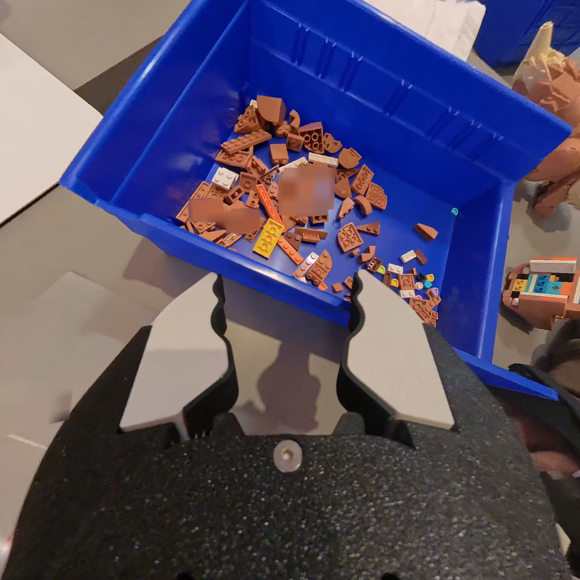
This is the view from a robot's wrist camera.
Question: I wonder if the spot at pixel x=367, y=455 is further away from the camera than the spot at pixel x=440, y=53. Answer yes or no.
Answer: No.

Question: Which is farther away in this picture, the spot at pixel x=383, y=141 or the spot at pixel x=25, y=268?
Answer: The spot at pixel x=383, y=141.

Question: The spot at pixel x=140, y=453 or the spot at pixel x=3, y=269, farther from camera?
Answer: The spot at pixel x=3, y=269.

